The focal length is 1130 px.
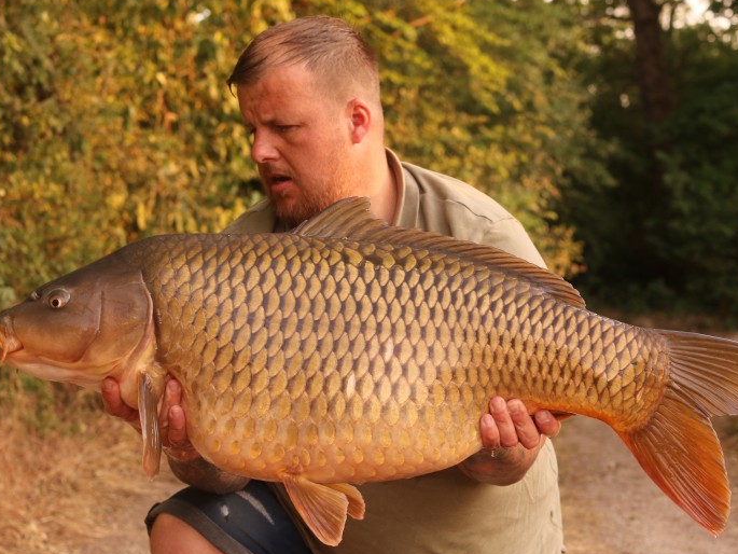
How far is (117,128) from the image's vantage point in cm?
481

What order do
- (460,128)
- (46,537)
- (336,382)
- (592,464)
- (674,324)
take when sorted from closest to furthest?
(336,382) → (46,537) → (592,464) → (460,128) → (674,324)

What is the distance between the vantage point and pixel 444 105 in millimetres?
8850

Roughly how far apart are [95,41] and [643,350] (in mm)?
3617

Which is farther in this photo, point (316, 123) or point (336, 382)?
point (316, 123)

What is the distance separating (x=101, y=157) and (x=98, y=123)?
169 mm

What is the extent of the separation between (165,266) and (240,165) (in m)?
3.60

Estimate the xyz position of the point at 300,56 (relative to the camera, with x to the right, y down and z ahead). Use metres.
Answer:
(-0.12, -0.38, 1.95)

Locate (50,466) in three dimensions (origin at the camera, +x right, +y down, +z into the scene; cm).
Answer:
(-121, 72, 432)

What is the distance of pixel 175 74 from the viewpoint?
496 centimetres

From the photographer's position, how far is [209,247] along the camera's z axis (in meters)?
1.56

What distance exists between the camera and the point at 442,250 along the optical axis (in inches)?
63.2

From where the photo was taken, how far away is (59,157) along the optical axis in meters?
4.50

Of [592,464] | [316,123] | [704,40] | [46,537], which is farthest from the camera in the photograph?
[704,40]

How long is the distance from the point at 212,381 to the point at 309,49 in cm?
72

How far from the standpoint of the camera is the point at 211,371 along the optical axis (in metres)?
1.50

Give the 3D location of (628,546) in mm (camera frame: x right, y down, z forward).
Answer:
(963, 1001, 4178)

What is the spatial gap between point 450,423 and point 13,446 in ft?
10.1

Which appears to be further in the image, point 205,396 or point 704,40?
point 704,40

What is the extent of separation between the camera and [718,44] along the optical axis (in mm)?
14303

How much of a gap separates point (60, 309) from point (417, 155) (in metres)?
6.14

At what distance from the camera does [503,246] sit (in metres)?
1.95
